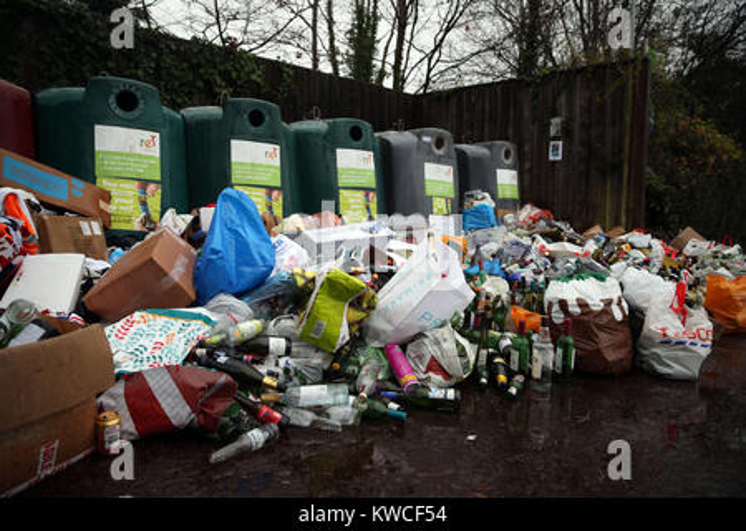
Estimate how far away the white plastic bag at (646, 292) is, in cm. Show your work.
Opposite edges: (620, 276), (671, 299)
Actual size ≈ 34.6 cm
Size in the image = √((671 - 620)² + (299 - 276)²) = 56 px
Focal length ≈ 450 px
Depth = focal length × actual size / size in the image = 450 × 34.6 / 56 = 278.0 cm
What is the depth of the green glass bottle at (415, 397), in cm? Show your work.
Opposite edges: (379, 394), (460, 397)
Actual size ≈ 36.3 cm
Size in the image = √((460 - 379)² + (397 - 394)²) = 81 px
Depth = focal length × actual size / size in the image = 450 × 36.3 / 81 = 201.7 cm
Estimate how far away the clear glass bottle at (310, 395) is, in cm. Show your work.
Opposite edges: (279, 397), (349, 393)
Actual size ≈ 30.1 cm
Size in the image = √((349 - 279)² + (397 - 393)²) = 70 px
Depth = focal length × actual size / size in the image = 450 × 30.1 / 70 = 193.5 cm
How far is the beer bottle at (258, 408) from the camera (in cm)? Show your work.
Opposite edges: (235, 395), (287, 424)
Actual size ≈ 23.5 cm
Size in the image = √((287 - 235)² + (424 - 395)²) = 60 px
Depth = focal length × actual size / size in the image = 450 × 23.5 / 60 = 176.2 cm
